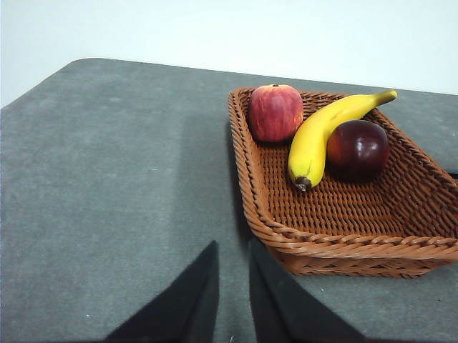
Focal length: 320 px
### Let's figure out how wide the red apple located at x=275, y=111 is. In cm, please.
6.6 centimetres wide.

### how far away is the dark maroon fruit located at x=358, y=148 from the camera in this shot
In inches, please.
Depth: 13.2 inches.

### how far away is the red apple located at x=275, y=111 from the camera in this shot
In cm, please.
Maybe 37.8 centimetres.

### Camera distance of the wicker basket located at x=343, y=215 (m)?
Estimated at 0.315 metres.

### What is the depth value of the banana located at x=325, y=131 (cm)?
It's roughly 37.2 centimetres from the lens.

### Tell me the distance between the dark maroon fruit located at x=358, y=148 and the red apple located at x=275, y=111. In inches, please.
The distance is about 4.0 inches.

